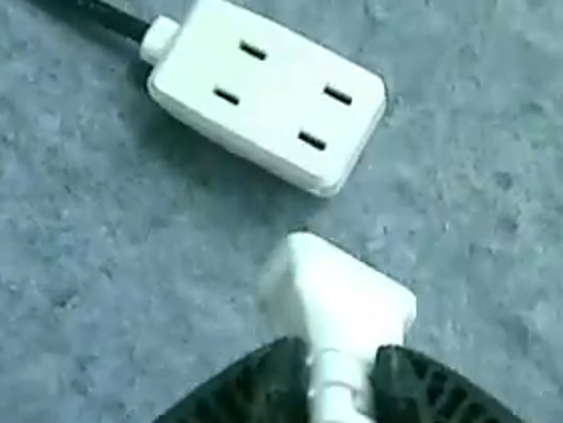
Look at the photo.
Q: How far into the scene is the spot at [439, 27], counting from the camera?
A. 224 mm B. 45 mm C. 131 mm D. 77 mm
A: A
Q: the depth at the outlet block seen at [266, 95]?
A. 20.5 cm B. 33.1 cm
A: A
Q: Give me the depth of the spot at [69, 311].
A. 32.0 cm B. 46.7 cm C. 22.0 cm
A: C
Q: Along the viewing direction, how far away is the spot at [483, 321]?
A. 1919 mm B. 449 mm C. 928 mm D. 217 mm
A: D
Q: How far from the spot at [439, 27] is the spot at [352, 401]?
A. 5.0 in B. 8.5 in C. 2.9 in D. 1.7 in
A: A
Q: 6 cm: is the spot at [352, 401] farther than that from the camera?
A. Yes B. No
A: A
